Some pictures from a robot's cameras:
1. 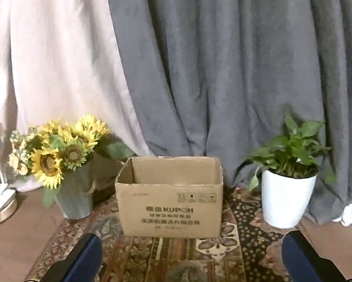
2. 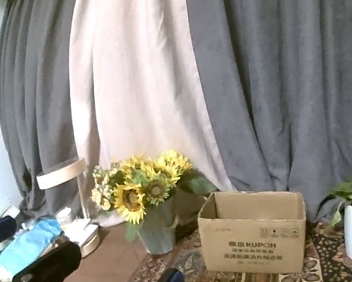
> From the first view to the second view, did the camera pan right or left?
left
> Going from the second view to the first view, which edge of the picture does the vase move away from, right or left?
right
